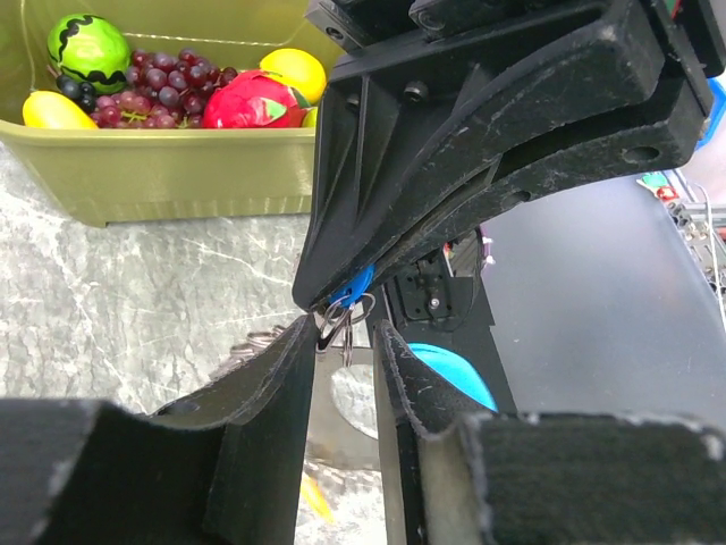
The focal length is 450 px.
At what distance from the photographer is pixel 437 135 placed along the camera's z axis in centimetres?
10.8

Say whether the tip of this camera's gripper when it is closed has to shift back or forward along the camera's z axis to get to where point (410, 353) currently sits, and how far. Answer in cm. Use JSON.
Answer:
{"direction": "back", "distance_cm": 3.8}

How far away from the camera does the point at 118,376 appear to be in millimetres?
420

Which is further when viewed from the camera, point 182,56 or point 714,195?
point 714,195

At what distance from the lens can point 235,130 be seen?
1.215 feet

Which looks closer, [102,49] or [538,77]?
[538,77]

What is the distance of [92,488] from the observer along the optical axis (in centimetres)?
3.5

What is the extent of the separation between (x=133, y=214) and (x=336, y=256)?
0.396 meters

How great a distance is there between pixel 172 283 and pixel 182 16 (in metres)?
0.329

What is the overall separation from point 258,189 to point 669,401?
0.556 m

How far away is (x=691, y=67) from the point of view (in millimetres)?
94

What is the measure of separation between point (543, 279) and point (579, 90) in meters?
0.537

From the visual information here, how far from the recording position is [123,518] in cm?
4.0

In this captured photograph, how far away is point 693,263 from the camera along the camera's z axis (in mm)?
670

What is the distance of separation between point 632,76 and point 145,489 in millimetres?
102

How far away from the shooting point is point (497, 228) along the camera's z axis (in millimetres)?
609

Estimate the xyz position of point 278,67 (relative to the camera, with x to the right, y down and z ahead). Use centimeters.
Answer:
(-10.2, -25.4, 54.0)

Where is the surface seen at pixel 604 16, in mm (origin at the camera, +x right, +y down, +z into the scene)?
(44, -47, 80)

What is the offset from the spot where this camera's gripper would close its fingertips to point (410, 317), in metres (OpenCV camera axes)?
(0.061, 0.030, 0.357)

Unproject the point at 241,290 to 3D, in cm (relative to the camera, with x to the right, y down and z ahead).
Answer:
(-13.2, 1.6, 48.7)

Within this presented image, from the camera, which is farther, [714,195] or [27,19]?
[714,195]

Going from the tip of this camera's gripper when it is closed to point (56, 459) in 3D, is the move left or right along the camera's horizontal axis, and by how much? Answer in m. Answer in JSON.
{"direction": "left", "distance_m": 0.016}

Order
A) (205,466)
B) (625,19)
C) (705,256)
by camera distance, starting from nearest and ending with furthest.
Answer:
(205,466) → (625,19) → (705,256)

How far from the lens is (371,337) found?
1.633 ft

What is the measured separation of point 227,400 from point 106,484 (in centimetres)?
4.3

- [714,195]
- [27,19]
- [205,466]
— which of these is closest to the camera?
[205,466]

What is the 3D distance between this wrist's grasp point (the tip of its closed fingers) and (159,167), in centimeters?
31.6
